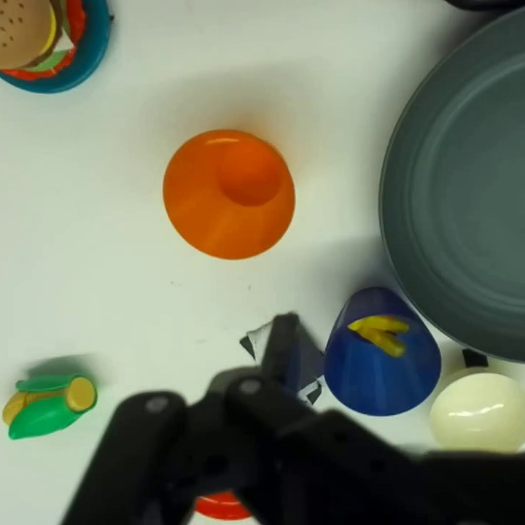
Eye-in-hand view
Query: I'm curious how wide the blue cup at pixel (381, 383) is. Use centimeters. Just the number.
Result: 8.0
Query: What depth does the camera see the orange cup at pixel (229, 190) at, in centimeters? Just the number.
Result: 39.1
Query: Depth of the blue cup at pixel (381, 383) from the viewer, in centimeters? Just the number.
Result: 37.4
